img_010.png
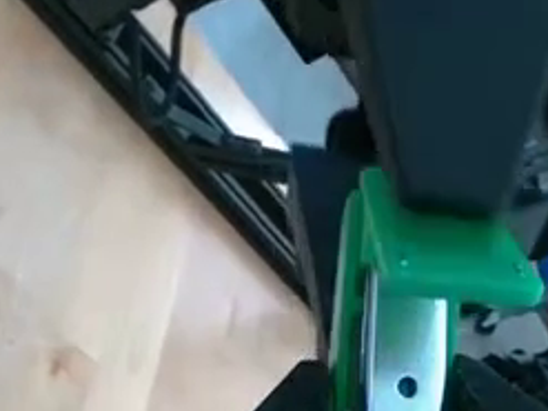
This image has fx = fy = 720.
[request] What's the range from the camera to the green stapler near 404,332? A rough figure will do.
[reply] roughly 10 centimeters
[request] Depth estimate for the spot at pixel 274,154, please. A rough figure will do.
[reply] roughly 59 centimeters
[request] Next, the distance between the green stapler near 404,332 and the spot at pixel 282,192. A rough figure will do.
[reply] roughly 60 centimeters
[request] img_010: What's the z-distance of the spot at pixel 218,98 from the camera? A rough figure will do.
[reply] roughly 68 centimeters
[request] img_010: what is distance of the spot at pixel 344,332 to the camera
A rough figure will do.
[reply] roughly 10 centimeters
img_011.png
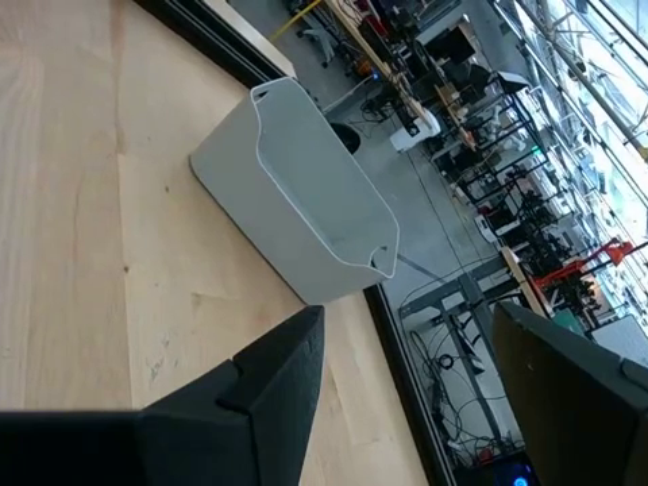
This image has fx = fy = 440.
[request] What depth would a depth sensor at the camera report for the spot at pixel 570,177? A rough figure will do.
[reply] roughly 413 centimeters
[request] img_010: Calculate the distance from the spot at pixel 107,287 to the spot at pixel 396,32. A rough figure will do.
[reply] roughly 41 centimeters
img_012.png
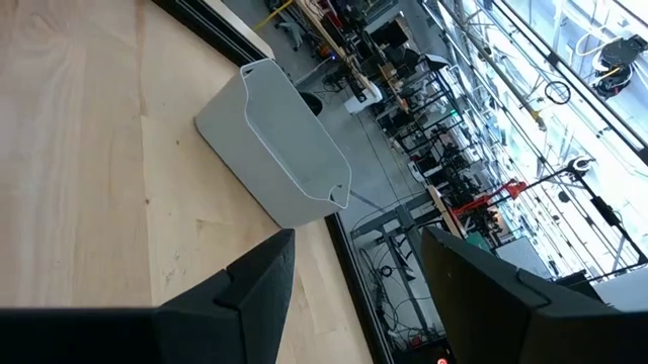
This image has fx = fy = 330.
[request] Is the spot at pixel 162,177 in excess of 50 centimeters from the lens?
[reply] no
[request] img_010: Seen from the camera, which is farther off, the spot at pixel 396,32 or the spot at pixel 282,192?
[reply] the spot at pixel 282,192
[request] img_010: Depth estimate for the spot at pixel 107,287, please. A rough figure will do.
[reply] roughly 47 centimeters
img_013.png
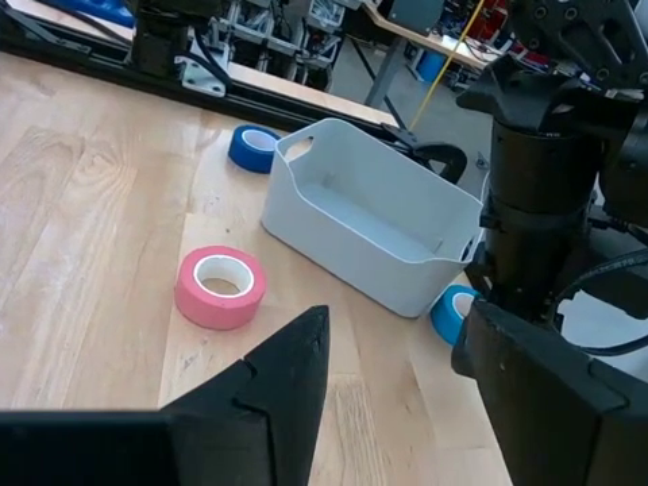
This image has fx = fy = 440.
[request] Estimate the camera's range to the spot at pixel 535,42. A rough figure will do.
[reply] roughly 20 centimeters
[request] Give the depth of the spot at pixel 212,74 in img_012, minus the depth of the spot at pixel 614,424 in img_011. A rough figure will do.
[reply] 40 centimeters
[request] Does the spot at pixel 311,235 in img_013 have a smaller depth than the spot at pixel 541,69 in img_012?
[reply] yes
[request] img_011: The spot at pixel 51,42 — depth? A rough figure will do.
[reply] roughly 32 centimeters
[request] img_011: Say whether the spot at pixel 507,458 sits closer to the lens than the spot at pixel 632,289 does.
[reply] yes
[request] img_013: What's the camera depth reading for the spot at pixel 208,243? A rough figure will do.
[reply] roughly 38 centimeters
